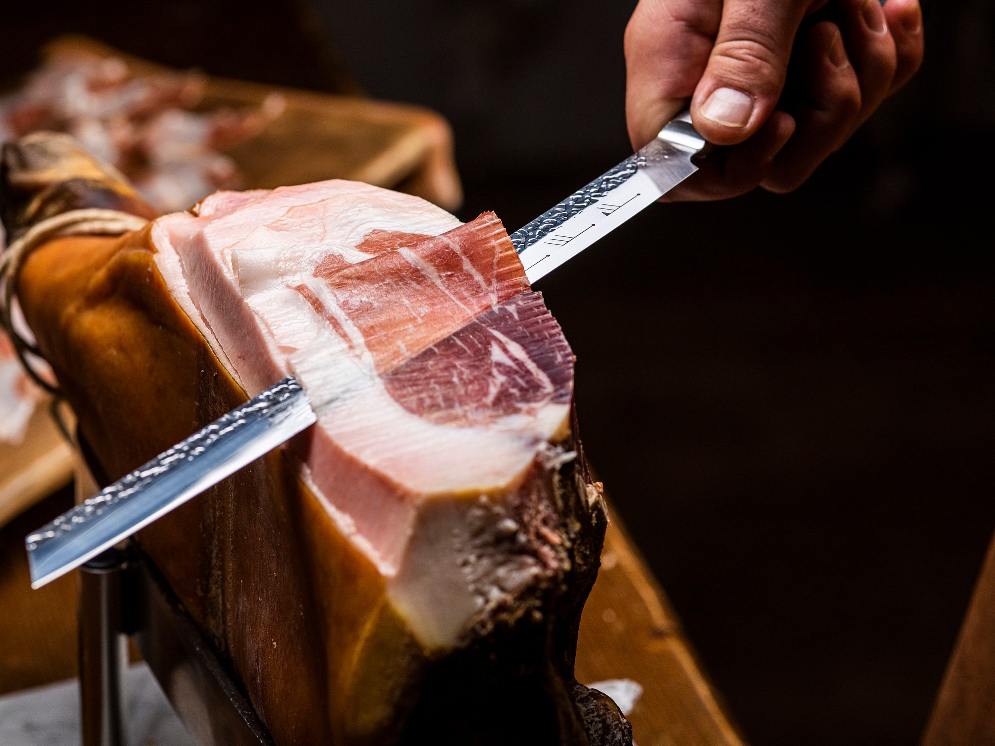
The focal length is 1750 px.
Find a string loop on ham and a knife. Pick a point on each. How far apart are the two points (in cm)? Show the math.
String loop on ham: pixel (26, 249), depth ≈ 75.7 cm
Knife: pixel (292, 402), depth ≈ 57.5 cm
Gap in the image plane ≈ 13.7 cm
Depth gap = 75.7 − 57.5 = 18.2 cm
Distance = √(gap in the image plane² + depth gap²) = √(13.7² + 18.2²) = 22.8 cm
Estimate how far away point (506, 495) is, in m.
0.546
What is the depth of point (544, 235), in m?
0.673
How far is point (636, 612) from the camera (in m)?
0.900
